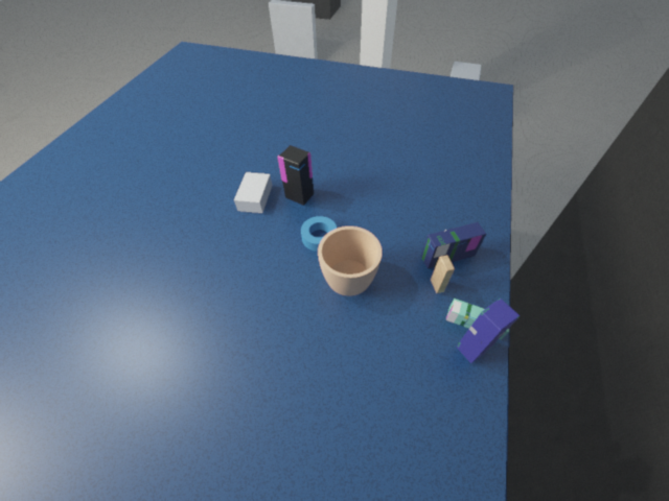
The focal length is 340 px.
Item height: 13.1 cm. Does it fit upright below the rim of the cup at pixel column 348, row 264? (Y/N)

N

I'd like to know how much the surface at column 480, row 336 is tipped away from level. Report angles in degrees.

90

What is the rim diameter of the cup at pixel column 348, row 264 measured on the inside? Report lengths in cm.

7.6

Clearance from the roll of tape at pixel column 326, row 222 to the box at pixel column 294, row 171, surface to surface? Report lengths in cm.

4.8

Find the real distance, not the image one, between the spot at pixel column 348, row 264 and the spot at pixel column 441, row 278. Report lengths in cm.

13.7

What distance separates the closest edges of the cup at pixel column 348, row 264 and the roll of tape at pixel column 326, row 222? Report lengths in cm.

2.3

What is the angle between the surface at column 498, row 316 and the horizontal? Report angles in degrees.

0

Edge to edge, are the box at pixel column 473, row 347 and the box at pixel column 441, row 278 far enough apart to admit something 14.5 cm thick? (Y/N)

N

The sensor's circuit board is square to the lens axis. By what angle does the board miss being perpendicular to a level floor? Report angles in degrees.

53

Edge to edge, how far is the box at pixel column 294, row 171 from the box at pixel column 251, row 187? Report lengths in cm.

3.1

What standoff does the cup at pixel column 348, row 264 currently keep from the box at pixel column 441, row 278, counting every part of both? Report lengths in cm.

7.8

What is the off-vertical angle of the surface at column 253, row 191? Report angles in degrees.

90

